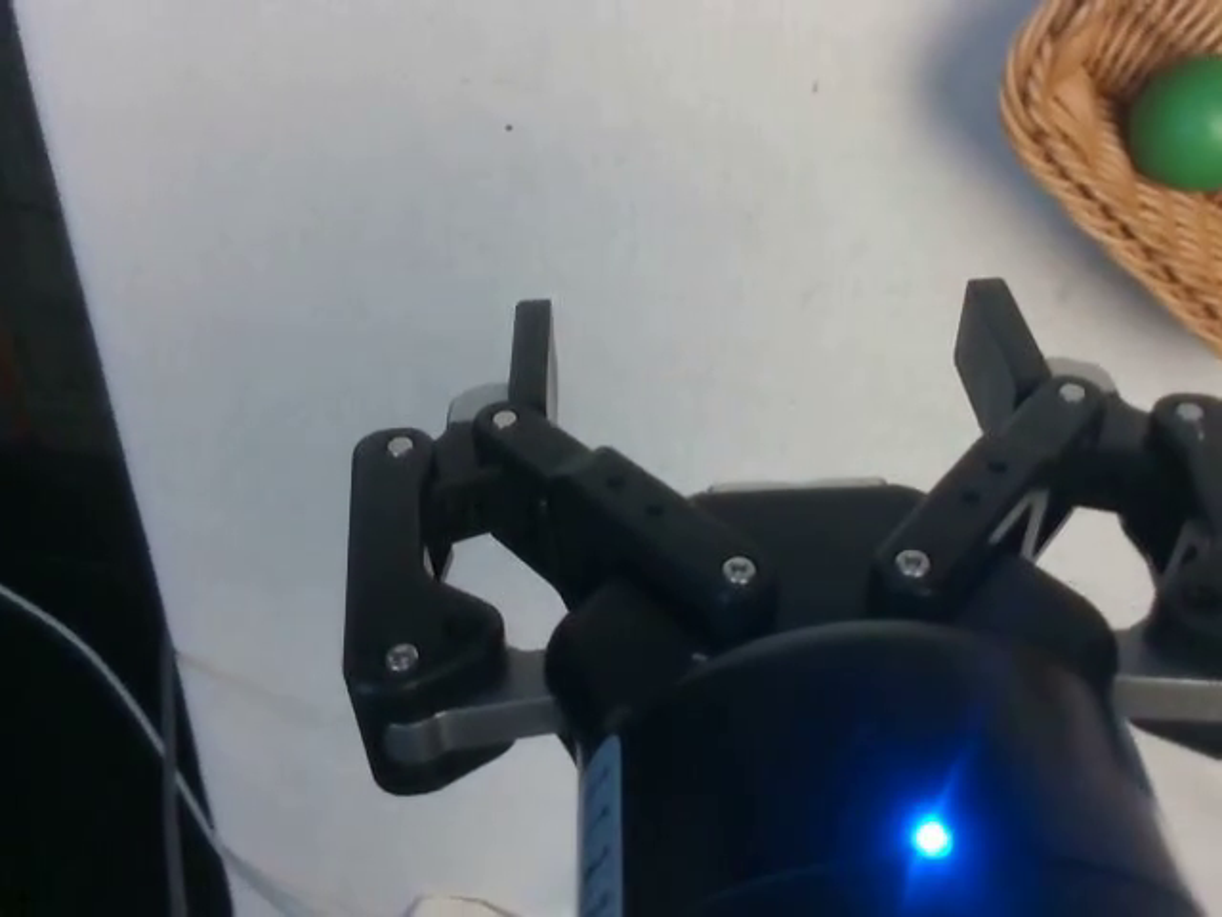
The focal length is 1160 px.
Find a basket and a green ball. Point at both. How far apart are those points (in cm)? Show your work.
Basket: pixel (1083, 56), depth: about 38.3 cm
Green ball: pixel (1177, 109), depth: about 37.4 cm
Gap in the image plane: about 3.3 cm
Depth gap = 38.3 - 37.4 = 0.9 cm
Distance = sqrt(gap in the image plane^2 + depth gap^2) = sqrt(3.3^2 + 0.9^2) = 3.4 cm
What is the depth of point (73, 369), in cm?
139.9
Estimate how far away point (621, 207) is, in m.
0.453
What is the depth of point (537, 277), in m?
0.474
